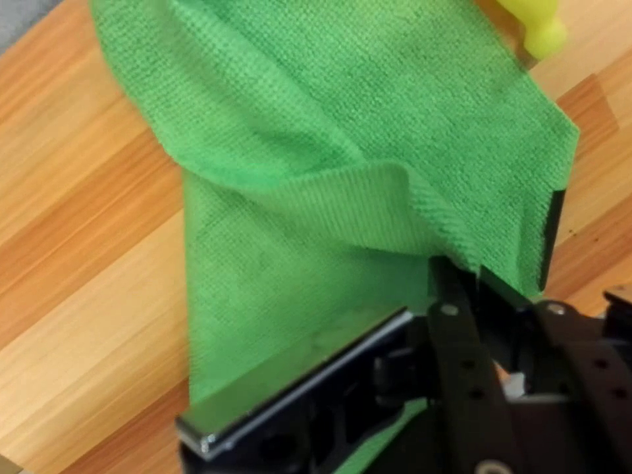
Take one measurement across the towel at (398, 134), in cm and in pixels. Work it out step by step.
Real span ≈ 14.5 cm
Edges: (183, 190), (545, 97)
Apparent span = √((545 - 183)² + (190 - 97)²) = 374 px
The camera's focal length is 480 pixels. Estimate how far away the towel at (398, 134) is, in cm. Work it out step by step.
Distance from the camera = focal length × real span / apparent span = 480 × 14.5 / 374 = 18.6 cm
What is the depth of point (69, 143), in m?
0.179
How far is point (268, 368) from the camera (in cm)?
10.5
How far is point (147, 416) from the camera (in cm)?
22.5
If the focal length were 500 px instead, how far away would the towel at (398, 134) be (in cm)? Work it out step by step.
Distance from the camera = focal length × real span / apparent span = 500 × 14.5 / 374 = 19.4 cm
